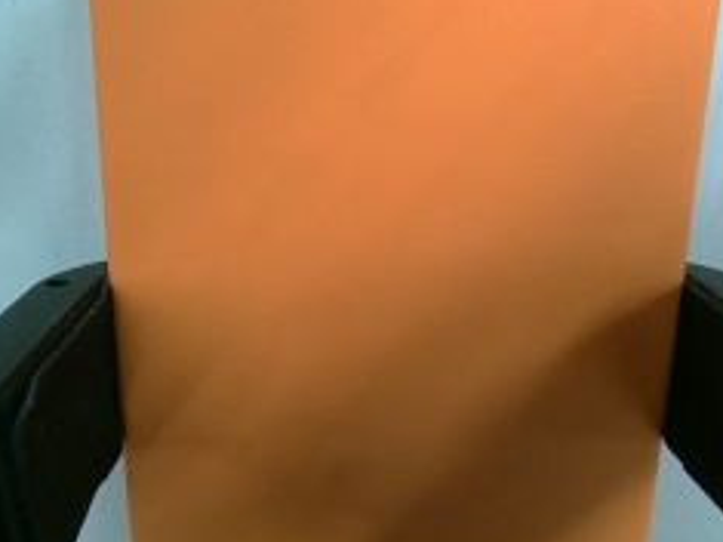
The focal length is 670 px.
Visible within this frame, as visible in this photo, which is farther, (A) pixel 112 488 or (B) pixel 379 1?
(A) pixel 112 488

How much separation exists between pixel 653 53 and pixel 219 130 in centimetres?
5.0

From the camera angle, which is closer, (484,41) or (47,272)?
(484,41)

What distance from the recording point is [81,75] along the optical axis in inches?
3.68

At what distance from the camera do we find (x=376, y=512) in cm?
8.7

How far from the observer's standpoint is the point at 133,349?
8.3 cm

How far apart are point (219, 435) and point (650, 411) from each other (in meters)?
0.055

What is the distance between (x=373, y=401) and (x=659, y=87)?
5.0cm

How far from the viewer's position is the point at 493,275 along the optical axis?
81 millimetres

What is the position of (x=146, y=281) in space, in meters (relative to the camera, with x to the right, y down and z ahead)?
(-0.026, 0.001, 0.081)

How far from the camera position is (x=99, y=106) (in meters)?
0.077

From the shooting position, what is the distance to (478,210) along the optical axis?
8.0cm

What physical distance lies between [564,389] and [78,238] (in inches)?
2.82

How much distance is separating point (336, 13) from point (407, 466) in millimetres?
55

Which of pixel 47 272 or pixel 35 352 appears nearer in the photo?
pixel 35 352

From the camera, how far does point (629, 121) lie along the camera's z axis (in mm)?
78

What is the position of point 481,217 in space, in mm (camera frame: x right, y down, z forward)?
(14, -6, 80)

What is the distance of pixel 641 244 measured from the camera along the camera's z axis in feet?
0.267

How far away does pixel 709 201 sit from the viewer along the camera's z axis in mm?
100

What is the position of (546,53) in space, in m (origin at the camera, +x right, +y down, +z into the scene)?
(0.021, -0.024, 0.077)
